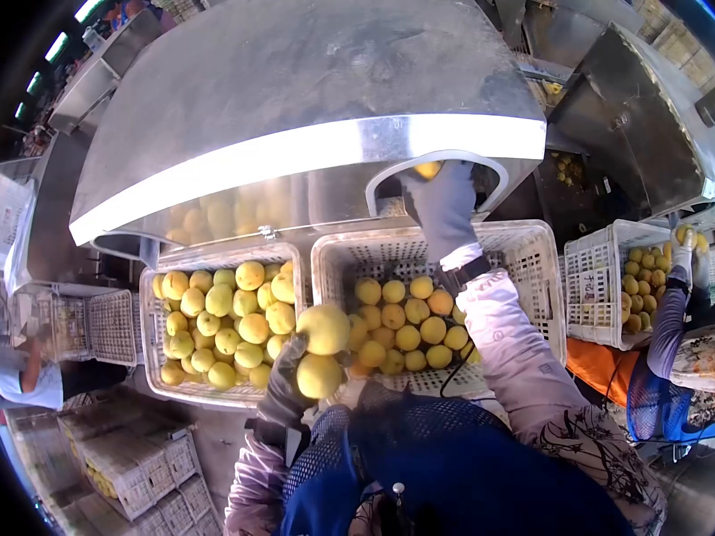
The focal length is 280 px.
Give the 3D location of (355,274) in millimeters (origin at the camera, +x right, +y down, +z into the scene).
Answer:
(-5, 20, 821)

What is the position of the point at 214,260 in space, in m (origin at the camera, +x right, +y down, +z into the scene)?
(-0.341, -0.020, 0.587)

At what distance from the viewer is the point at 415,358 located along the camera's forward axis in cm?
70.4

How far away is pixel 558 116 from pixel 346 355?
3.746ft

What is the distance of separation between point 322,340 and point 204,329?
0.432m

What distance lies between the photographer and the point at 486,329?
32.6 centimetres

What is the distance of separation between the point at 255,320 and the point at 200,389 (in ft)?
0.911

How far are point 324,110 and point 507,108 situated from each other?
0.204 meters

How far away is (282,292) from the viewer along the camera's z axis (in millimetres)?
596

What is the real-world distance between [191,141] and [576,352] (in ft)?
3.318

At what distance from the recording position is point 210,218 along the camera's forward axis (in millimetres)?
634

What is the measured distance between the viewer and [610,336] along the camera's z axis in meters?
0.463

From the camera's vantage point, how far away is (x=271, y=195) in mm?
631

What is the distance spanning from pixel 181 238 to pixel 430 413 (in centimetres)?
72.2

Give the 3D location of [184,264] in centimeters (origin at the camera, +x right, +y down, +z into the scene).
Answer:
(-45.0, -1.2, 61.0)

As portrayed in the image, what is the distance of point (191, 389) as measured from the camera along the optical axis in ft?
1.949

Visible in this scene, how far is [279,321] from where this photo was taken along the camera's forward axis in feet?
1.891

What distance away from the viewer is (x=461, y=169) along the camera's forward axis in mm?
344
